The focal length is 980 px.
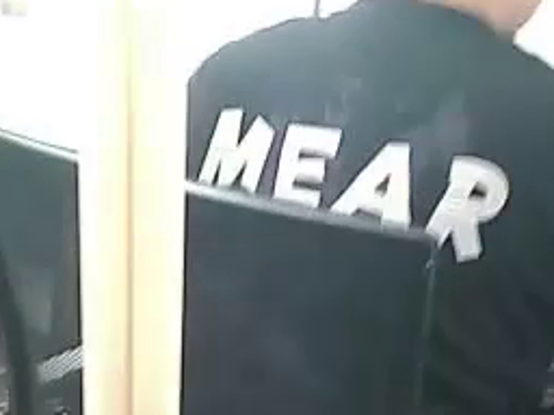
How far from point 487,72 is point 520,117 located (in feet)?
0.149

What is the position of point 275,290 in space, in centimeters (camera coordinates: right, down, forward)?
(-0.1, 5.7, 67.7)

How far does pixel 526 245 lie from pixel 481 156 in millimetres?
75

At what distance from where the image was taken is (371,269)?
641 millimetres

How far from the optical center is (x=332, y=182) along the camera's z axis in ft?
2.613

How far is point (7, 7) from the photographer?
2.046m

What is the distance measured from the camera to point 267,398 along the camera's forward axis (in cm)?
70.0

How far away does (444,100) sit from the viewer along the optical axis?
0.783m

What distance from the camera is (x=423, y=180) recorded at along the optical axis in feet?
2.522

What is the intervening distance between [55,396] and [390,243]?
1.231ft

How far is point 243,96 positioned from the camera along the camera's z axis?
85.1 centimetres

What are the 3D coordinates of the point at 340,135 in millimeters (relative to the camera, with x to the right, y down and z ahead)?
(50, -57, 801)

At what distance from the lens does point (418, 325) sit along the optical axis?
648 millimetres

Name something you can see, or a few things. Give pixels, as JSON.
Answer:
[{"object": "held chopsticks", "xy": [128, 193]}]

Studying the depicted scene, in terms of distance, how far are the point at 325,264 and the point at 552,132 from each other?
22.7 cm
